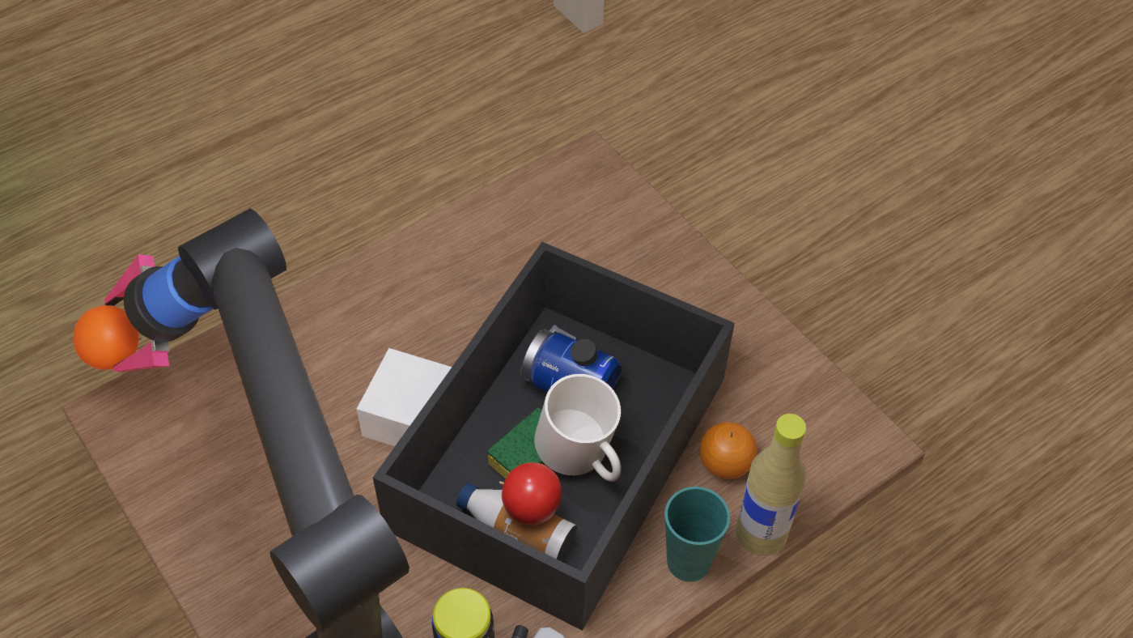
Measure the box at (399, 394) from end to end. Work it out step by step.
Actual size: about 11.0 cm
Endpoints: (376, 439), (419, 358)
Size in pixels = sqrt((419 - 376)^2 + (439 - 358)^2) = 92 px
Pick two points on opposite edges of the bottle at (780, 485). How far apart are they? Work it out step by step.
Actual size: about 5.8 cm
Endpoints: (748, 477), (801, 491)
Size in pixels = sqrt((801 - 748)^2 + (491 - 477)^2) = 55 px
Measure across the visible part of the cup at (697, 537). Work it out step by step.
Actual size: about 10.8 cm
Endpoints: (695, 486), (700, 578)
Size in pixels = sqrt((700 - 695)^2 + (578 - 486)^2) = 92 px
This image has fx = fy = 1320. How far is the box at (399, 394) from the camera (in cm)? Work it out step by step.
Distance from the camera = focal length * actual size / size in pixels = 1320 * 11.0 / 92 = 157.8 cm
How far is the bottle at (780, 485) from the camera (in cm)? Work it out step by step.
Distance from the camera = focal length * actual size / size in pixels = 1320 * 5.8 / 55 = 139.2 cm
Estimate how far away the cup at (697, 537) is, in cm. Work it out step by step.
Distance from the camera = focal length * actual size / size in pixels = 1320 * 10.8 / 92 = 155.0 cm
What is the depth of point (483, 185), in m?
2.966
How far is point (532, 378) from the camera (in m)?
1.608
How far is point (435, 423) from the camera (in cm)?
151.8
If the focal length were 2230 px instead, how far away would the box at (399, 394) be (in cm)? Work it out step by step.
Distance from the camera = focal length * actual size / size in pixels = 2230 * 11.0 / 92 = 266.6 cm
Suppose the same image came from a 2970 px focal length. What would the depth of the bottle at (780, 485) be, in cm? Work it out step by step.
Distance from the camera = focal length * actual size / size in pixels = 2970 * 5.8 / 55 = 313.2 cm
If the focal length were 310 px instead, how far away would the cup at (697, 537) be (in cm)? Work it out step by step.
Distance from the camera = focal length * actual size / size in pixels = 310 * 10.8 / 92 = 36.4 cm
